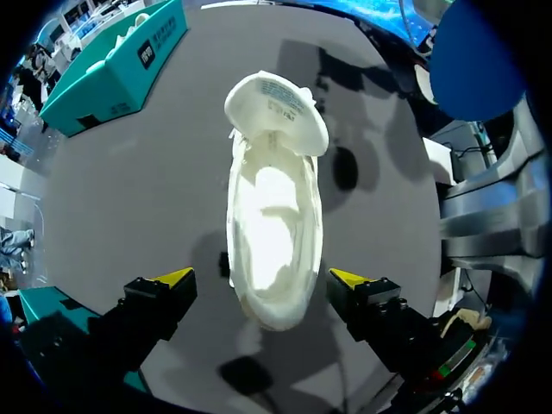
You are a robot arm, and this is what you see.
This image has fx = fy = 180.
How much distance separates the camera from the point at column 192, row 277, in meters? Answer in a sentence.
The camera sees the point at column 192, row 277 at a depth of 0.093 meters.

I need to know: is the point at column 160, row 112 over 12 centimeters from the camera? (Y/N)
Y

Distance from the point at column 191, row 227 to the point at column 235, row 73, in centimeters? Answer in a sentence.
The point at column 235, row 73 and the point at column 191, row 227 sit about 28.8 centimeters from each other.

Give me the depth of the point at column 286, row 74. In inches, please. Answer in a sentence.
The point at column 286, row 74 is at a depth of 11.2 inches.

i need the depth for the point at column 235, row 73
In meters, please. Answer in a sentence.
The camera sees the point at column 235, row 73 at a depth of 0.277 meters.

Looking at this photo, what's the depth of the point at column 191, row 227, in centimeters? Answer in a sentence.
The point at column 191, row 227 appears at a camera distance of 22.6 centimeters.

